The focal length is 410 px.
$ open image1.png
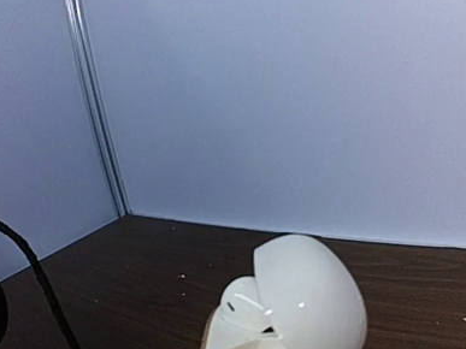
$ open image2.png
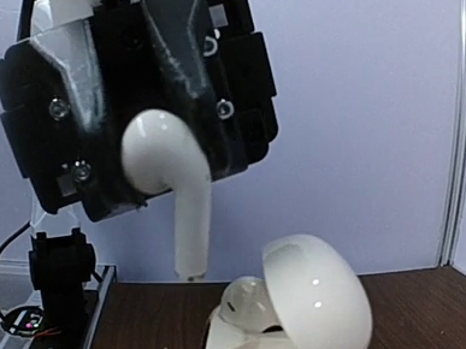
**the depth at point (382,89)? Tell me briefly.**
Looks like 760 mm.

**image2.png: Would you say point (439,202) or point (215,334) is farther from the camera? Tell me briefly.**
Point (439,202) is more distant.

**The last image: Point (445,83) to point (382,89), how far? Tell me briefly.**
Best guess: 160 mm.

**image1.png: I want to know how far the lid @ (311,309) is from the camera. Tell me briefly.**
I'd say 67 mm.

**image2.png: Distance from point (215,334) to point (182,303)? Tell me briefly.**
Estimated: 591 mm.

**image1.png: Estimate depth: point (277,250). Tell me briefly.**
Close to 84 mm.

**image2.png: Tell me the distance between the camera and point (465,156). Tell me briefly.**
About 795 mm.

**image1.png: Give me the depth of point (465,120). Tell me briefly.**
Estimated at 492 mm.

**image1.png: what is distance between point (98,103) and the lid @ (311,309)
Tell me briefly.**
My estimate is 967 mm.

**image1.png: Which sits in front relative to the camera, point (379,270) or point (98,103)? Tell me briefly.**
Point (379,270) is nearer.

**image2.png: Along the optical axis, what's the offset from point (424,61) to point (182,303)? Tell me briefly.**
Around -123 mm, I think.

